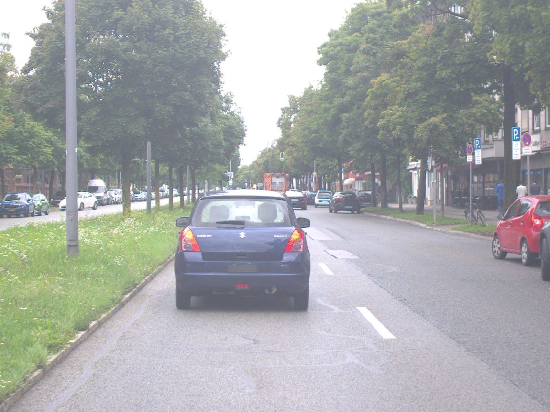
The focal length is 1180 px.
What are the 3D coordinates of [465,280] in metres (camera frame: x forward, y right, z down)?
(20.19, 3.25, 1.27)

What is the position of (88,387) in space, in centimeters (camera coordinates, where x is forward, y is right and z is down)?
(894, -142, 137)

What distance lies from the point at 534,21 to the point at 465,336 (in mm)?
12160

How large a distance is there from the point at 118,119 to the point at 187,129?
4.65 meters

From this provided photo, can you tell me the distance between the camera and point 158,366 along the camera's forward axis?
9.96m

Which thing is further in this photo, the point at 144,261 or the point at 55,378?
the point at 144,261

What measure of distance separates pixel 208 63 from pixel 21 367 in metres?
30.3

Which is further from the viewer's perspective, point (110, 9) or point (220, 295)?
point (110, 9)

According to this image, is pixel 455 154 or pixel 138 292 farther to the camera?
pixel 455 154

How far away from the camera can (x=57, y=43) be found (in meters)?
38.3

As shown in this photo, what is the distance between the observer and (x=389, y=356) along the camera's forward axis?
10.8m

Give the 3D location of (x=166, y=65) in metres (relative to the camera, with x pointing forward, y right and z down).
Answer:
(42.49, -3.92, -5.06)

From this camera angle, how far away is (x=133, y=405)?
8300mm

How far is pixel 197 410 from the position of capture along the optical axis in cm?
801

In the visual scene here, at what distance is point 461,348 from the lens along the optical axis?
1137 centimetres

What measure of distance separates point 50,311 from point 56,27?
89.4 feet

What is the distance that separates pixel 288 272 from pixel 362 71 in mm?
62647

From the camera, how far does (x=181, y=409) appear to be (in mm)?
8106

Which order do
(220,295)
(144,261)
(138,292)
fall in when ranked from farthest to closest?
(144,261)
(138,292)
(220,295)

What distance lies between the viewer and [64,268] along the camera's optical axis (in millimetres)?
16572

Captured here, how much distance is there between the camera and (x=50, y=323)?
10.5 metres

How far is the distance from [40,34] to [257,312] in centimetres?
2882

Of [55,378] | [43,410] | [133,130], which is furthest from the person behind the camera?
[133,130]
